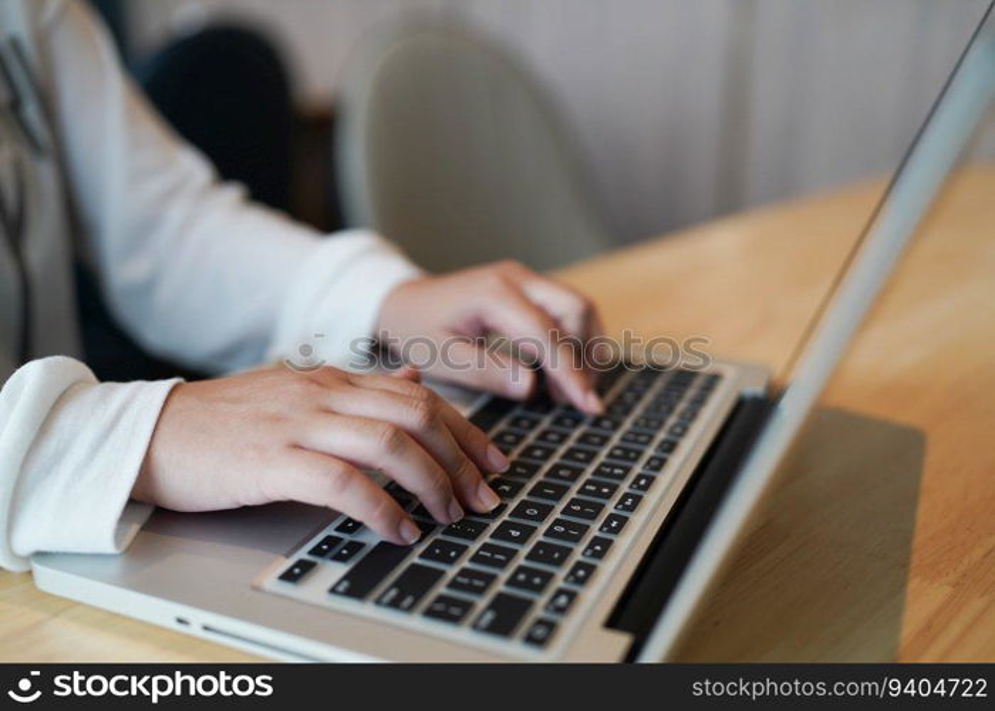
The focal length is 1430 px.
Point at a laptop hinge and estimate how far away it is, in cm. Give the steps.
Position in the image: (685, 524)
Endpoints: (626, 657), (759, 398)
Size in the image = √((759 − 626)² + (657 − 398)²) = 291 px
Actual size ≈ 13.6 cm
Depth = focal length × actual size / size in the image = 1430 × 13.6 / 291 = 66.8 cm
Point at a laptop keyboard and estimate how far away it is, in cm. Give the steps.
Position in the image: (528, 525)
Endpoints: (331, 606), (719, 376)
Size in the image = √((719 − 331)² + (606 − 376)²) = 451 px
Actual size ≈ 20.6 cm
Depth = focal length × actual size / size in the image = 1430 × 20.6 / 451 = 65.3 cm
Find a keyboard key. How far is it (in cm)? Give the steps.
Position in the image: (370, 570)
Endpoints: (333, 593), (407, 546)
Size in the image = √((407 − 333)² + (593 − 546)²) = 88 px
Actual size ≈ 3.8 cm
Depth = focal length × actual size / size in the image = 1430 × 3.8 / 88 = 61.8 cm
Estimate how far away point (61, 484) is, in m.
0.66
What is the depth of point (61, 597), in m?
0.65
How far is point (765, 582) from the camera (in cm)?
66.1
